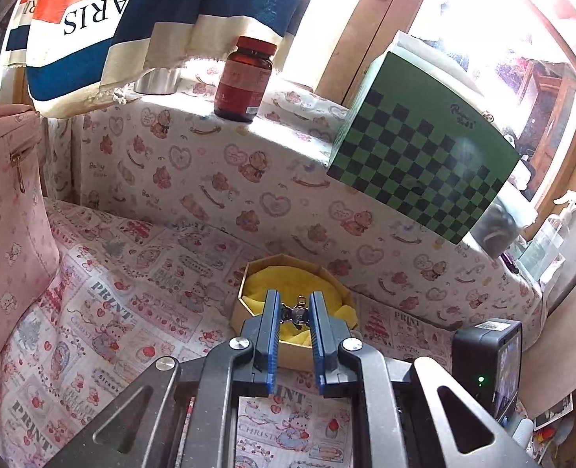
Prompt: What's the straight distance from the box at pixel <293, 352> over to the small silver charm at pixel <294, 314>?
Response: 85 millimeters

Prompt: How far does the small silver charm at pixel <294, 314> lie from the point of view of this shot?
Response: 119 millimeters

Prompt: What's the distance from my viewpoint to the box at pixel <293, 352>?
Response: 183 millimeters

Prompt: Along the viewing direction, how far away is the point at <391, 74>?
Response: 154 millimeters

